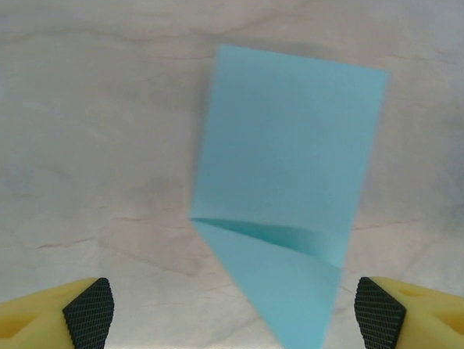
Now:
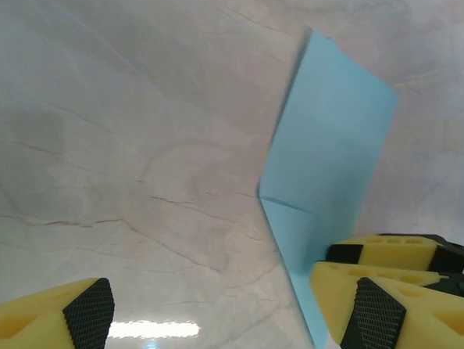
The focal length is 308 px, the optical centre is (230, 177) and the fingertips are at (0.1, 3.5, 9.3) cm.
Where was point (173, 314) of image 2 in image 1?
[152, 315]
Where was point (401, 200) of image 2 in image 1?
[427, 181]
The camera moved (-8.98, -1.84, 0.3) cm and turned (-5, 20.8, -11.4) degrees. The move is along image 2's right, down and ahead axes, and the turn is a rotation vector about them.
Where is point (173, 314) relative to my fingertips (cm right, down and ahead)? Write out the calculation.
Match in image 1: (152, 315)
Lens distortion: small
With the camera's turn undone = (152, 315) rotated by (5, -20.8, 11.4) degrees = (-9, 274)
Parallax in x = -9 − 173 = -182 px
Pixels from centre = -9 − 230 = -239 px
Depth = (focal length × move right − pixels from centre × move ahead) ÷ parallax = (308 × (-8.98) − (-239) × 0.3) ÷ (-182) = (-2765.84 − (-71.7)) ÷ (-182) = -2694.14 ÷ (-182) = 14.8 cm
Right of the camera = (x − centre x) × depth ÷ focal length = (173 − 230) × 14.8 ÷ 308 = -2.7 cm
Down from the camera = (y − centre y) × depth ÷ focal length = (314 − 177) × 14.8 ÷ 308 = 6.6 cm
Offset = (right, down, depth) − fingertips = (-2.7, 6.6, 14.8) − (0.1, 3.5, 9.3) = (-2.8, 3.1, 5.5) cm
Between the fingers? no
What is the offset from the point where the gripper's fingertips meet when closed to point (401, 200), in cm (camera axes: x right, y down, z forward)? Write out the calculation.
Match in image 1: (427, 181)
Lens distortion: small
With the camera's turn undone = (427, 181) rotated by (5, -20.8, 11.4) degrees = (293, 179)
Parallax in x = 293 − 401 = -108 px
Pixels from centre = 293 − 230 = 63 px
Depth = (focal length × move right − pixels from centre × move ahead) ÷ parallax = (308 × (-8.98) − 63 × 0.3) ÷ (-108) = (-2765.84 − 18.9) ÷ (-108) = -2784.74 ÷ (-108) = 25.8 cm
Right of the camera ≈ 14.5 cm
Down from the camera ≈ 2.0 cm
Offset = (right, down, depth) − fingertips = (14.5, 2.0, 25.8) − (0.1, 3.5, 9.3) = (14.4, -1.5, 16.5) cm
Between the fingers? no
